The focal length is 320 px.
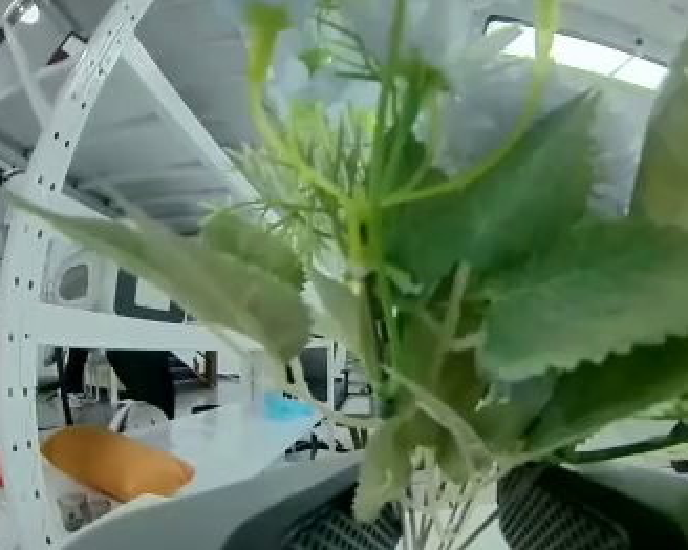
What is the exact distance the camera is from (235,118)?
1254 millimetres

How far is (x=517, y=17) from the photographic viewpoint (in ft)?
4.670

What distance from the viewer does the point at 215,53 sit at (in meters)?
0.925

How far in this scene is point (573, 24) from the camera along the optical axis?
1.316 meters

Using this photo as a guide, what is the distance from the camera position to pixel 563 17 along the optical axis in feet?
4.287

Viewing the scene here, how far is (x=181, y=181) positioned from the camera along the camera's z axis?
913mm

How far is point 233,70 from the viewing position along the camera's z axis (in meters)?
0.999
